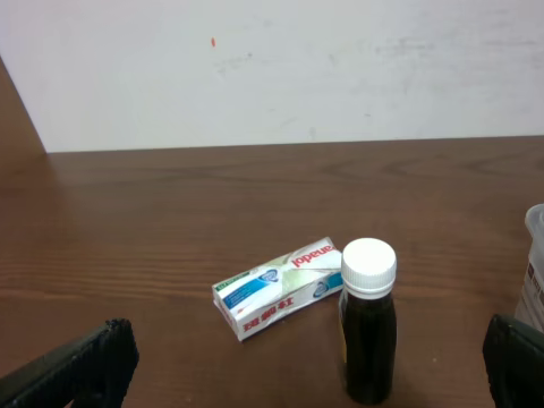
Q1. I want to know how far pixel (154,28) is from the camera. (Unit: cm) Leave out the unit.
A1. 57

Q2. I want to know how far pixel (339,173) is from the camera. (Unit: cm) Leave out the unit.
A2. 52

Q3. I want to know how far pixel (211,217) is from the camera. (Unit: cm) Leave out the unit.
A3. 46

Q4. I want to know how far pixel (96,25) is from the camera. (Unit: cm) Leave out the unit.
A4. 58

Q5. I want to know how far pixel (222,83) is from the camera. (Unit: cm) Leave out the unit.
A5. 60

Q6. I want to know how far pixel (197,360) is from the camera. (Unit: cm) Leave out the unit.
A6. 28

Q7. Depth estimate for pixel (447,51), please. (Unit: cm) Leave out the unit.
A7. 51

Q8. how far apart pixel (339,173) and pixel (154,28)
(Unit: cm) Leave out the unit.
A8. 36

